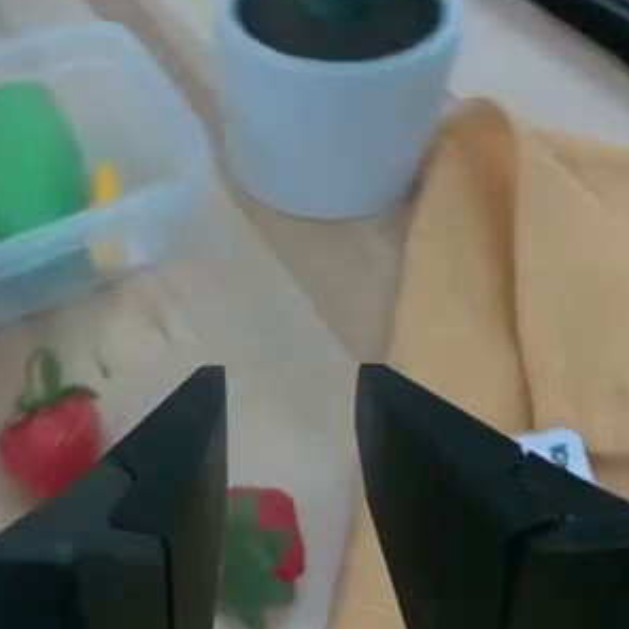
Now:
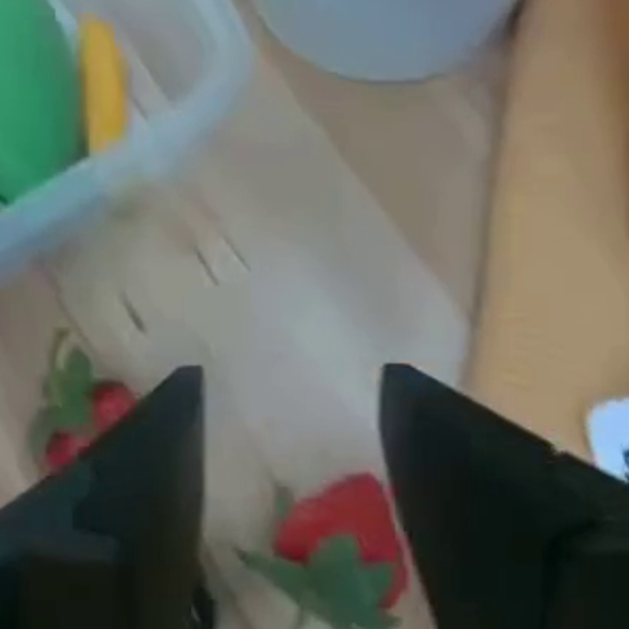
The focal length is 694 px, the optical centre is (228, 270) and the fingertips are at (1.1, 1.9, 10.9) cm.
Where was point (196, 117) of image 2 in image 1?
[174, 193]
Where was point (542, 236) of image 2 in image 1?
[434, 323]
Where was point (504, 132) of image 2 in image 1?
[405, 254]
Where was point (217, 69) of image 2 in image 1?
[192, 162]
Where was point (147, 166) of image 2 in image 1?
[131, 220]
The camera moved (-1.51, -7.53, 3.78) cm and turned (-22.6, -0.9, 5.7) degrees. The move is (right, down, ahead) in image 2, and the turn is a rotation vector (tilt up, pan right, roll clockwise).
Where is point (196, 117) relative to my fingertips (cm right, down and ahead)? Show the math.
Same point in image 1: (174, 193)
Lens distortion: small
Without the rotation = (174, 193) rotated by (22.6, 0.9, -5.7) degrees = (155, -106)
Disparity in y = -106 - 117 = -223 px
Pixels from centre = -106 - 270 = -376 px
Depth = (focal length × move down - pixels from centre × move ahead) / disparity = (694 × (-7.53) - (-376) × 3.78) / (-223) = (-5225.82 - (-1421.28)) / (-223) = -3804.54 / (-223) = 17.1 cm
Right of the camera = (x - centre x) × depth / focal length = (196 - 228) × 17.1 / 694 = -0.8 cm
Down from the camera = (y - centre y) × depth / focal length = (117 - 270) × 17.1 / 694 = -3.8 cm
From the fingertips = (right, down, depth) - fingertips = (-0.8, -3.8, 17.1) - (1.1, 1.9, 10.9) = (-1.9, -5.7, 6.2) cm
Between the fingers? no
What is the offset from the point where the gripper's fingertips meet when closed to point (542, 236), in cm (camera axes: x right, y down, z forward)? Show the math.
Same point in image 1: (434, 323)
Lens distortion: small
Without the rotation = (434, 323) rotated by (22.6, 0.9, -5.7) degrees = (448, 18)
Disparity in y = 18 - 236 = -218 px
Pixels from centre = 18 - 270 = -252 px
Depth = (focal length × move down - pixels from centre × move ahead) / disparity = (694 × (-7.53) - (-252) × 3.78) / (-218) = (-5225.82 - (-952.56)) / (-218) = -4273.26 / (-218) = 19.6 cm
Right of the camera = (x - centre x) × depth / focal length = (542 - 228) × 19.6 / 694 = 8.9 cm
Down from the camera = (y - centre y) × depth / focal length = (236 - 270) × 19.6 / 694 = -1.0 cm
From the fingertips = (right, down, depth) - fingertips = (8.9, -1.0, 19.6) - (1.1, 1.9, 10.9) = (7.8, -2.9, 8.7) cm
Between the fingers? no
